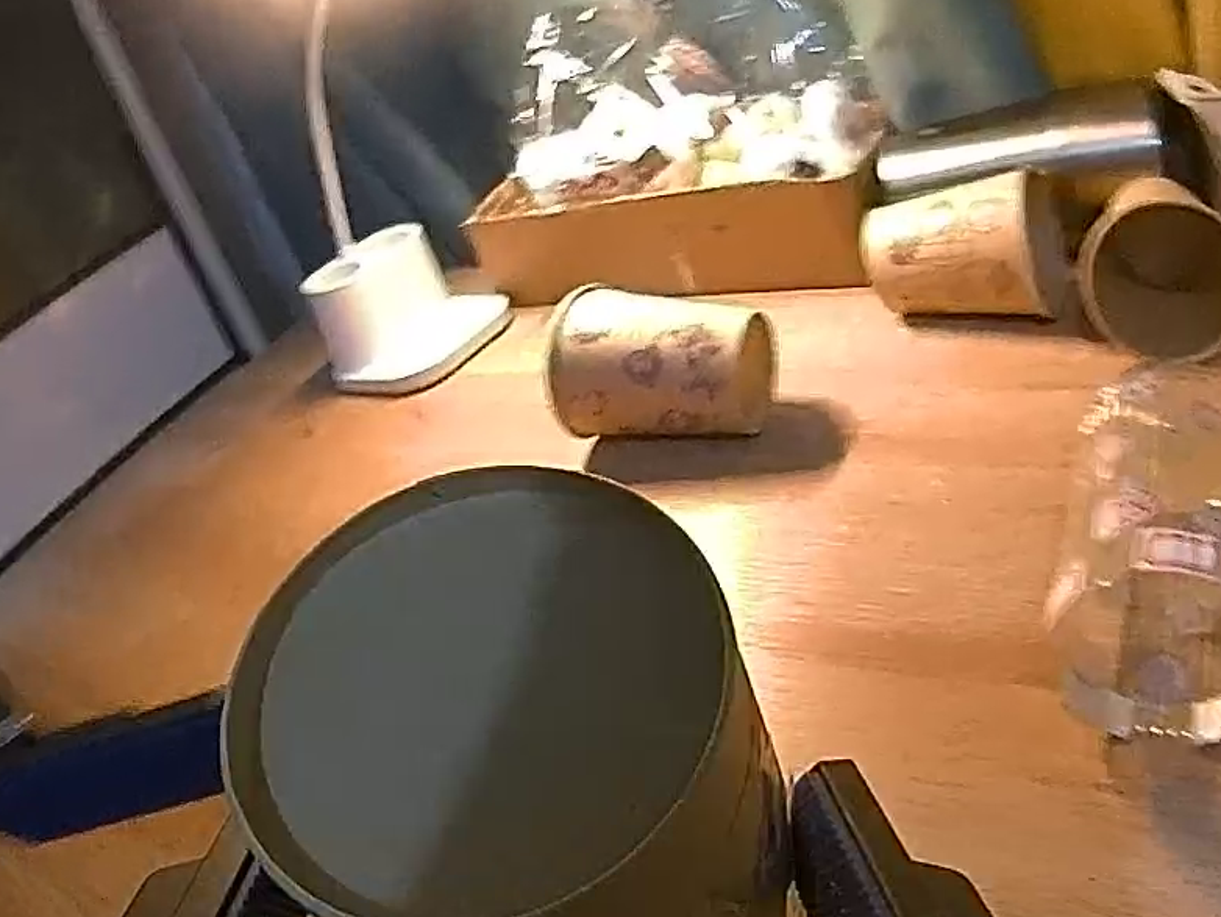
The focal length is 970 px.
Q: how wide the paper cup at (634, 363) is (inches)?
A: 2.3 inches.
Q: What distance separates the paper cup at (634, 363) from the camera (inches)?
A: 15.5 inches.
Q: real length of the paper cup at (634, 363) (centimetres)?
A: 9.7 centimetres.
